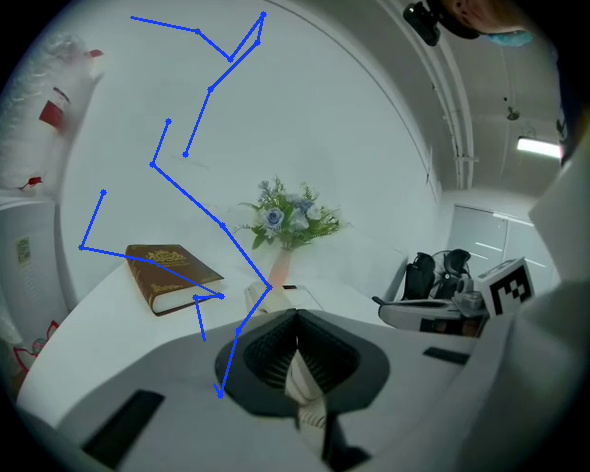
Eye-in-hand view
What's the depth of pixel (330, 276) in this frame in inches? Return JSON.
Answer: {"answer_in": 30.0}
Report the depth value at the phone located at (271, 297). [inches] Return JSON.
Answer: {"answer_in": 8.7}
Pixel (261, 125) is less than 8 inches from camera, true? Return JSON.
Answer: {"answer": false}
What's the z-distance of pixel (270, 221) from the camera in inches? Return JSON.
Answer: {"answer_in": 11.7}
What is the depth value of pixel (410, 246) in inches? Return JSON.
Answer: {"answer_in": 54.4}
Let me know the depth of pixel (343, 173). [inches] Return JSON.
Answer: {"answer_in": 25.8}
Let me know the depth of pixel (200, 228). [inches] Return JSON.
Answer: {"answer_in": 16.1}
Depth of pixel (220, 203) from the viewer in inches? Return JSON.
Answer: {"answer_in": 16.8}
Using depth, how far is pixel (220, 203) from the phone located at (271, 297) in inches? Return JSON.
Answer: {"answer_in": 14.0}
